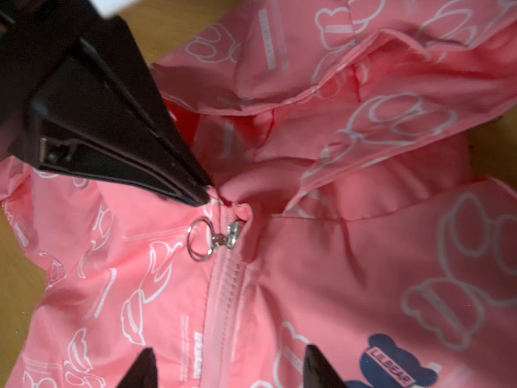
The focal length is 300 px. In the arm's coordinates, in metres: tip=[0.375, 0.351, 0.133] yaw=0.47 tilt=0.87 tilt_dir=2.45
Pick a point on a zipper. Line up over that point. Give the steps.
Zipper: at (219, 297)
Spot straight below the gripper: (275, 338)
Offset right in the picture: about -0.026 m
Offset up in the picture: about 0.018 m
Picture right, in the arm's axes = (cos(yaw), sin(yaw)) = (cos(0.47), sin(0.47)) = (0.892, 0.453)
Picture up, in the arm's axes = (-sin(yaw), cos(yaw)) = (-0.453, 0.892)
Move = offset right * picture right + offset up * picture up = -0.026 * (0.892, 0.453) + 0.018 * (-0.453, 0.892) = (-0.031, 0.004) m
New position = tip + move = (0.375, 0.351) + (-0.031, 0.004) = (0.344, 0.355) m
Distance to move = sqrt((-0.031)^2 + 0.004^2) = 0.031 m
Lined up to begin with (within 0.02 m)? 0.031 >= 0.02, so no
